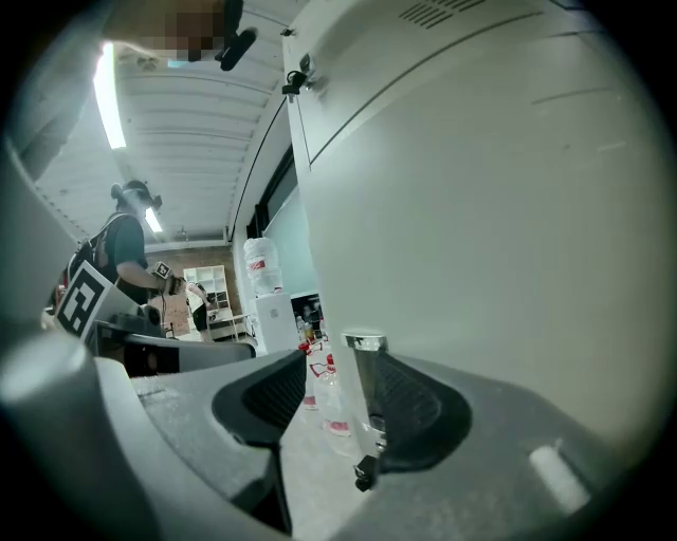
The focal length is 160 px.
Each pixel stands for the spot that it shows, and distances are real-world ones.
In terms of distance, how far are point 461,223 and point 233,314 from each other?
4.538 m

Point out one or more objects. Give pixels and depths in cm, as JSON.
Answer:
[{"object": "door", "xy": [476, 211], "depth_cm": 6.4}]

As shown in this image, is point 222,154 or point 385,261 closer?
point 385,261

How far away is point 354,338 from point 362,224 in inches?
3.77

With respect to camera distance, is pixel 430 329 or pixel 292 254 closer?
pixel 430 329

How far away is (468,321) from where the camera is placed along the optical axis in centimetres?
7.1

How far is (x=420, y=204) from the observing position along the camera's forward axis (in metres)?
0.085

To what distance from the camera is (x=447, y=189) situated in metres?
0.072

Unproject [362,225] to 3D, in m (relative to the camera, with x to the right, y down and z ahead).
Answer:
(0.017, -0.036, 0.120)

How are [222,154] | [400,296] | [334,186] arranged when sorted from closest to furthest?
[400,296], [334,186], [222,154]

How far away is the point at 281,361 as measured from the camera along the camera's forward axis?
77 millimetres

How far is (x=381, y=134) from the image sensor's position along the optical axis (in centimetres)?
9.5

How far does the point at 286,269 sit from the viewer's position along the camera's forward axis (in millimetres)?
2137

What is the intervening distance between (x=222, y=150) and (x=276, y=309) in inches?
91.62

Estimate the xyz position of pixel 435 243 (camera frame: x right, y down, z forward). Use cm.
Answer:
(5.4, -1.6, 8.2)

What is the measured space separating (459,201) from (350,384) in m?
0.186

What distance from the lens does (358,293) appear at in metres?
0.131

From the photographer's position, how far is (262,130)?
142.3 centimetres
